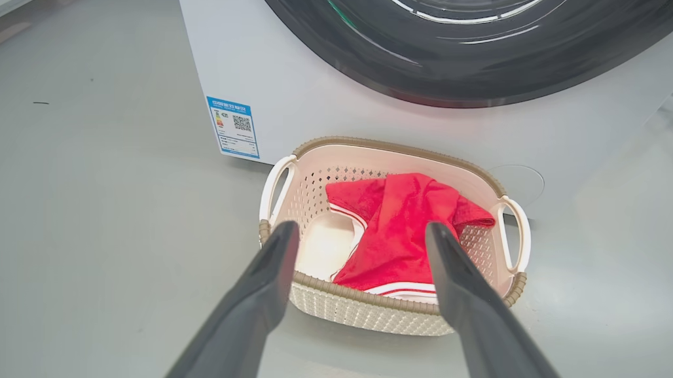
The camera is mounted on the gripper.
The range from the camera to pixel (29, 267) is 0.436 meters.
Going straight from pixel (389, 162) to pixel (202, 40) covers 0.286 meters.
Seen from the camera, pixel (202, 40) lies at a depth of 0.423 meters.
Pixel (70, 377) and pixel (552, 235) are 0.712 meters apart.
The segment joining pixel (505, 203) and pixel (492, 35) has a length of 0.197 meters.
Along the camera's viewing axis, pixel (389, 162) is 0.448 meters out.
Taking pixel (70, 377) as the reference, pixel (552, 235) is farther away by 0.180 meters.
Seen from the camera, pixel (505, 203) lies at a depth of 0.385 meters.
